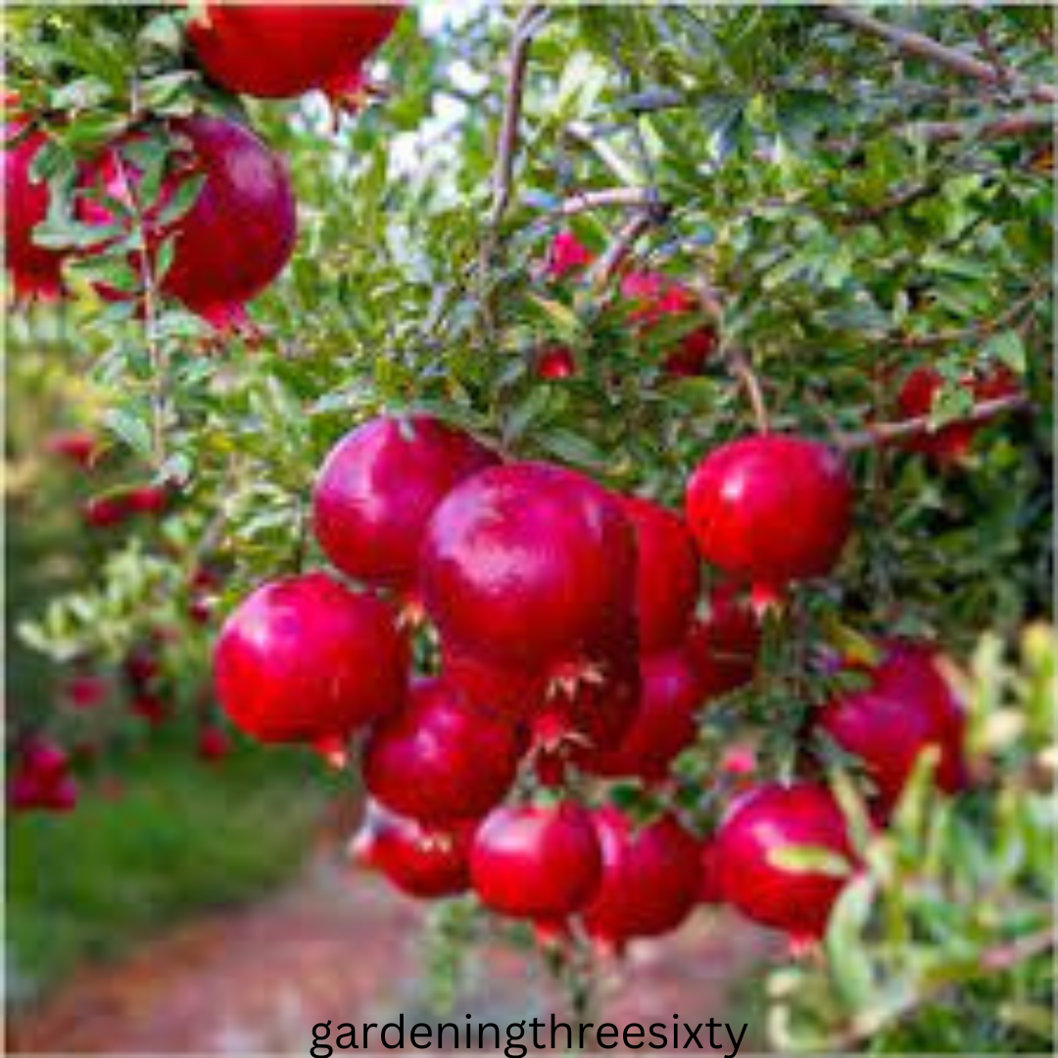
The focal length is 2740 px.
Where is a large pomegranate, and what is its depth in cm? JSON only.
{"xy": [216, 218], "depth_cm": 122.5}
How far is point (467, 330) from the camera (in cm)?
128.1
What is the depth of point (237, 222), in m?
1.23
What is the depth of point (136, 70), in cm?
116.5
